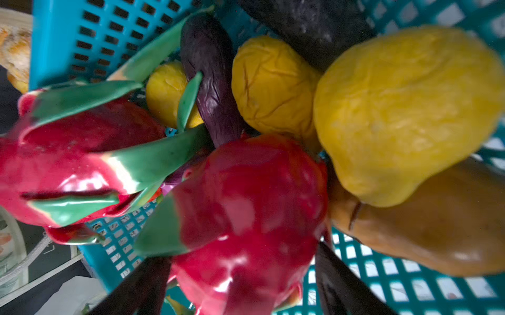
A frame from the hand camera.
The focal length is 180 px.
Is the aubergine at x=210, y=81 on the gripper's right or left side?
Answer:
Left.
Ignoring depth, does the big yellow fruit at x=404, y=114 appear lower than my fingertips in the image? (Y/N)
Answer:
N.
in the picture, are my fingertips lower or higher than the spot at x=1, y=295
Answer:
Higher.
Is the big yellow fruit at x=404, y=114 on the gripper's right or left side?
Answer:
Right.
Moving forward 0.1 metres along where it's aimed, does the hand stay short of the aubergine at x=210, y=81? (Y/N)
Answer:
N.
